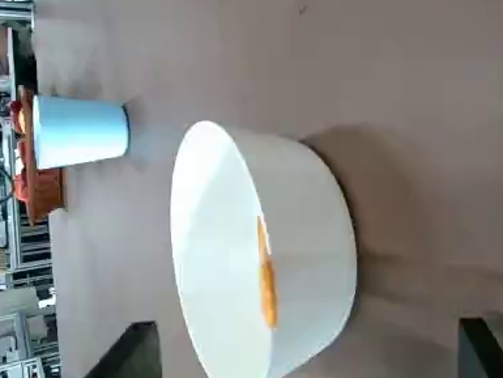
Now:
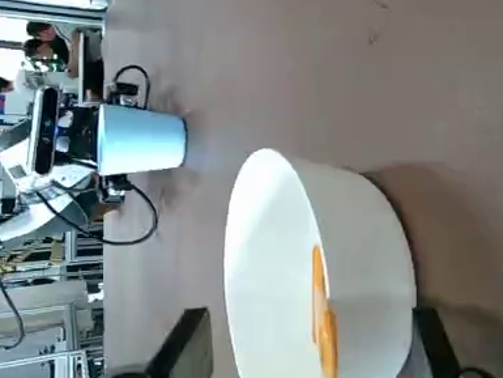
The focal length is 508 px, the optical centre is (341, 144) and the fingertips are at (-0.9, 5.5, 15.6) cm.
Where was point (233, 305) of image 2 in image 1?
[183, 285]
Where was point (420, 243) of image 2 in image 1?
[357, 203]
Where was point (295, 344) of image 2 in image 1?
[245, 315]
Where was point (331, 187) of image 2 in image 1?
[270, 156]
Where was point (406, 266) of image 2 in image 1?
[346, 226]
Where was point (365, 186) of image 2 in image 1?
[303, 152]
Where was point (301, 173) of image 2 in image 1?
[239, 143]
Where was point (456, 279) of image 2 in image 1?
[391, 232]
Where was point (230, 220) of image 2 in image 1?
[173, 199]
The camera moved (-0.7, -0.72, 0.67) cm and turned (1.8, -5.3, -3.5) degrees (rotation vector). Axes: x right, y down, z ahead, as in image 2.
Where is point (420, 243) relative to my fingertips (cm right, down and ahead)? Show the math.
Same point in image 1: (357, 203)
Lens distortion: small
Without the rotation = (357, 203) rotated by (-1.8, 5.3, 3.5) degrees = (400, 222)
Shift in y = 222 - 243 = -21 px
Pixels from centre = 222 - 144 = 78 px
Depth = (focal length * move down - pixels from centre * move ahead) / shift = (508 * (-0.72) - 78 * 0.67) / (-21) = (-365.76 - 52.26) / (-21) = -418.02 / (-21) = 19.9 cm
Right of the camera = (x - centre x) * depth / focal length = (420 - 341) * 19.9 / 508 = 3.1 cm
Down from the camera = (y - centre y) * depth / focal length = (243 - 144) * 19.9 / 508 = 3.9 cm
From the fingertips = (right, down, depth) - fingertips = (3.1, 3.9, 19.9) - (-0.9, 5.5, 15.6) = (4.0, -1.6, 4.3) cm
Would closing now pinch that exact spot? no
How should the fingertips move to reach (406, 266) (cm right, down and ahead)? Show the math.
Same point in image 1: (346, 226)
Lens distortion: small
Without the rotation = (346, 226) rotated by (-1.8, 5.3, 3.5) degrees = (388, 244)
Shift in y = 244 - 266 = -22 px
Pixels from centre = 244 - 144 = 100 px
Depth = (focal length * move down - pixels from centre * move ahead) / shift = (508 * (-0.72) - 100 * 0.67) / (-22) = (-365.76 - 67) / (-22) = -432.76 / (-22) = 19.7 cm
Right of the camera = (x - centre x) * depth / focal length = (406 - 341) * 19.7 / 508 = 2.5 cm
Down from the camera = (y - centre y) * depth / focal length = (266 - 144) * 19.7 / 508 = 4.7 cm
From the fingertips = (right, down, depth) - fingertips = (2.5, 4.7, 19.7) - (-0.9, 5.5, 15.6) = (3.4, -0.8, 4.1) cm
Would closing now pinch that exact spot? no
